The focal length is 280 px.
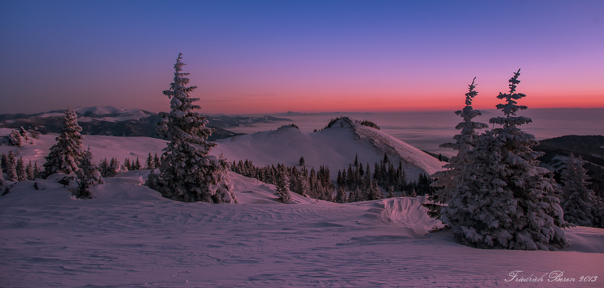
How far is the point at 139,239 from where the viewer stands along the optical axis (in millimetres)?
9987

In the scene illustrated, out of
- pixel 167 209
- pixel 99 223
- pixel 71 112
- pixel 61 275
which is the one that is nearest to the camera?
pixel 61 275

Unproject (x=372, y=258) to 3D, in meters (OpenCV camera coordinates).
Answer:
(2.15, 3.49, 8.52)

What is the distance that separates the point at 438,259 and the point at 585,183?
31.4 meters

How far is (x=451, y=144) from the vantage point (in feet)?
45.6

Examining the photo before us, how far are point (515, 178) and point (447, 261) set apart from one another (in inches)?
255

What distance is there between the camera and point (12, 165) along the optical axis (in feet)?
159

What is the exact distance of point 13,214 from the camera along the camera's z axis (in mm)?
12694

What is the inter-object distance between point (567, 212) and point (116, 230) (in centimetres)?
3911

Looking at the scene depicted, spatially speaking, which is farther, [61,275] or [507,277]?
[507,277]

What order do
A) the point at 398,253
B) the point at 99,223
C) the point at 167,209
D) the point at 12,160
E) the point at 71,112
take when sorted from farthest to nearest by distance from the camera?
the point at 12,160
the point at 71,112
the point at 167,209
the point at 99,223
the point at 398,253

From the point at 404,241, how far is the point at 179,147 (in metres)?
15.6

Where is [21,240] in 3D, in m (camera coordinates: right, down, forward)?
(-8.65, 2.98, 8.56)

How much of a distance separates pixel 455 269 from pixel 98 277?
874 cm

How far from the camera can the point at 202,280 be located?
19.7 ft

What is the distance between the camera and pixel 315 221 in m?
15.8

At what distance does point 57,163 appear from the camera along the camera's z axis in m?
27.6

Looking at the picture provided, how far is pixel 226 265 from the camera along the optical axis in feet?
24.1

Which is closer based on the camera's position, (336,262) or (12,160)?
(336,262)

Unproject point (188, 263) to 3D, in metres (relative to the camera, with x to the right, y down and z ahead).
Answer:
(-3.00, 3.16, 7.35)

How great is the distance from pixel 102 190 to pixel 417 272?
1869 centimetres

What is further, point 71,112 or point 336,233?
point 71,112

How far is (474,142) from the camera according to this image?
13249 millimetres
